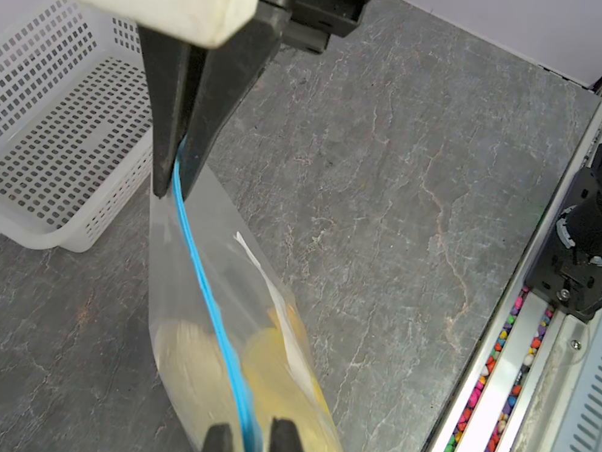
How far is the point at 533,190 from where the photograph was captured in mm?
570

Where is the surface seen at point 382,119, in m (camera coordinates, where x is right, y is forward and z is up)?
(0.110, 0.595, 0.140)

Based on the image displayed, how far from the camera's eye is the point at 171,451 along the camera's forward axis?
0.377m

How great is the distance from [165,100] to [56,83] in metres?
0.517

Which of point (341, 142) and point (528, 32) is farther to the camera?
point (528, 32)

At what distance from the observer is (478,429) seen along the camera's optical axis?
432 mm

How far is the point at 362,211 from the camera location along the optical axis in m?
0.522

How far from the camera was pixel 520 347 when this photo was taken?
1.560 feet

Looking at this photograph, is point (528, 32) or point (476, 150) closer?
point (476, 150)

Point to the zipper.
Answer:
(208, 299)

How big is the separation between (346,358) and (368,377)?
27 mm

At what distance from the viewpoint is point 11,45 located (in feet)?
1.525

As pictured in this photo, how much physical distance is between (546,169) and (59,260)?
624 mm

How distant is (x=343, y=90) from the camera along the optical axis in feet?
2.013

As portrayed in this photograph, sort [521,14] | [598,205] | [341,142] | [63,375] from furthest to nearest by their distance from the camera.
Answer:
[521,14]
[341,142]
[598,205]
[63,375]

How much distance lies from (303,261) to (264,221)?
6.6 centimetres

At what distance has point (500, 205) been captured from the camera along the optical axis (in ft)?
1.808

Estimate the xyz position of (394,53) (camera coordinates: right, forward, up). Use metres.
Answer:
(0.142, 0.662, 0.252)
